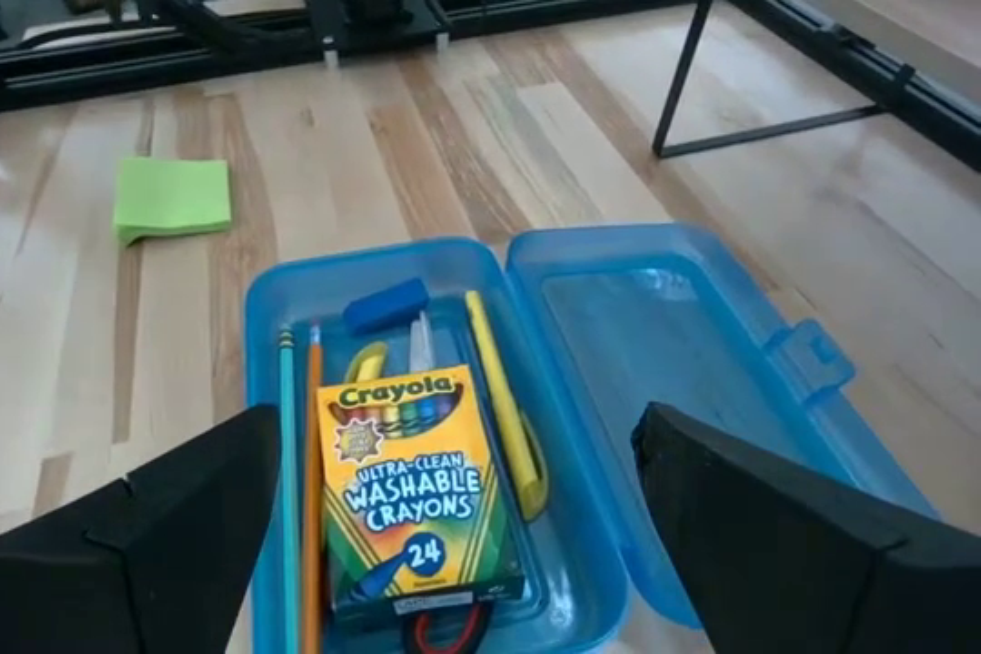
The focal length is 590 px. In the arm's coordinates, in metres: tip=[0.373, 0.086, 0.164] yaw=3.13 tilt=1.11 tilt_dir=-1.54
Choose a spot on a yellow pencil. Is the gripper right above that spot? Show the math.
Yellow pencil: at (500, 409)
Spot straight below the gripper: below the picture
Offset right in the picture ≈ 0.025 m
Offset up in the picture ≈ 0.115 m
Picture right, in the arm's axes = (cos(yaw), sin(yaw)) = (cos(3.13), sin(3.13)) = (-1.000, 0.012)
Picture up, in the arm's axes = (-sin(yaw), cos(yaw)) = (-0.012, -1.000)
Move = offset right · picture right + offset up · picture up = 0.025 · (-1.000, 0.012) + 0.115 · (-0.012, -1.000) = (-0.026, -0.115) m
New position = tip + move = (0.373, 0.086) + (-0.026, -0.115) = (0.347, -0.029) m
Distance to move = √((-0.026)² + (-0.115)²) = 0.118 m
Lined up (within 0.02 m)? 0.118 ≥ 0.02, so no
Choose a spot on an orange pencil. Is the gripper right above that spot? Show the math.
Orange pencil: at (313, 493)
Spot straight below the gripper: below the picture
Offset right in the picture ≈ -0.065 m
Offset up in the picture ≈ 0.067 m
Picture right, in the arm's axes = (cos(yaw), sin(yaw)) = (cos(3.13), sin(3.13)) = (-1.000, 0.012)
Picture up, in the arm's axes = (-sin(yaw), cos(yaw)) = (-0.012, -1.000)
Move = offset right · picture right + offset up · picture up = -0.065 · (-1.000, 0.012) + 0.067 · (-0.012, -1.000) = (0.064, -0.068) m
New position = tip + move = (0.373, 0.086) + (0.064, -0.068) = (0.437, 0.018) m
Distance to move = √(0.064² + (-0.068)²) = 0.093 m
Lined up (within 0.02 m)? 0.093 ≥ 0.02, so no
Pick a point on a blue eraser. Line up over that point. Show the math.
Blue eraser: at (387, 304)
Spot straight below the gripper: below the picture
Offset right in the picture ≈ -0.034 m
Offset up in the picture ≈ 0.186 m
Picture right, in the arm's axes = (cos(yaw), sin(yaw)) = (cos(3.13), sin(3.13)) = (-1.000, 0.012)
Picture up, in the arm's axes = (-sin(yaw), cos(yaw)) = (-0.012, -1.000)
Move = offset right · picture right + offset up · picture up = -0.034 · (-1.000, 0.012) + 0.186 · (-0.012, -1.000) = (0.032, -0.186) m
New position = tip + move = (0.373, 0.086) + (0.032, -0.186) = (0.405, -0.100) m
Distance to move = √(0.032² + (-0.186)²) = 0.189 m
Lined up to begin with (within 0.02 m)? 0.189 ≥ 0.02, so no
